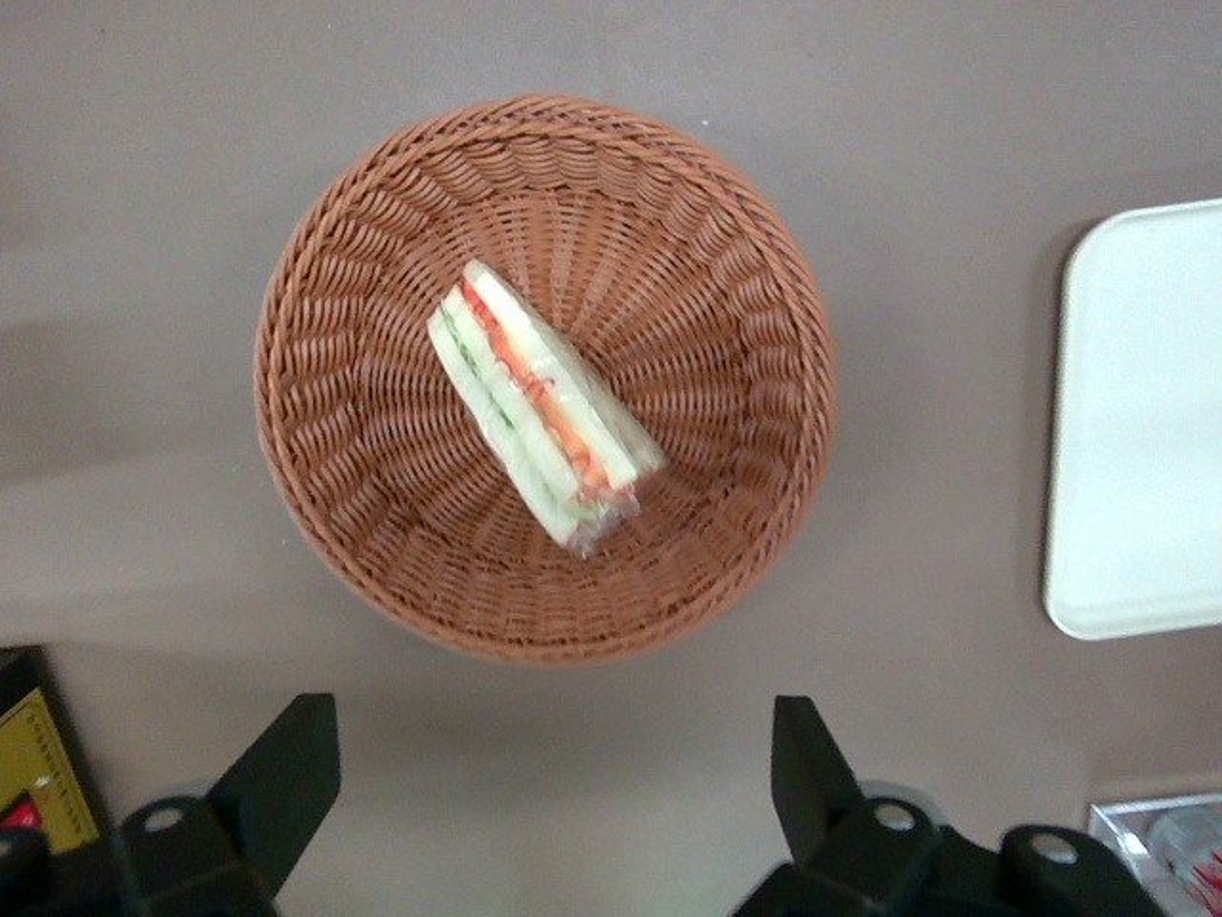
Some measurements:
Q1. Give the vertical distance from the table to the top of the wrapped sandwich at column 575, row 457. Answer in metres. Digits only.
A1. 0.129

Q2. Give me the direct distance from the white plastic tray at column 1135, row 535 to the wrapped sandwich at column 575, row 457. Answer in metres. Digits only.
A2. 0.379

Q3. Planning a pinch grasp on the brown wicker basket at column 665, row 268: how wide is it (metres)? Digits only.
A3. 0.287

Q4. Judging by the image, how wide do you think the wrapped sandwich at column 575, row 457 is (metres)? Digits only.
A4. 0.057

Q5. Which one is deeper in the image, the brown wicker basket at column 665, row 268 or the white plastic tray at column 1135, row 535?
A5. white plastic tray

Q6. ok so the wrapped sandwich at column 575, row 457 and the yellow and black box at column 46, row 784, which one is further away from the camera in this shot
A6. yellow and black box

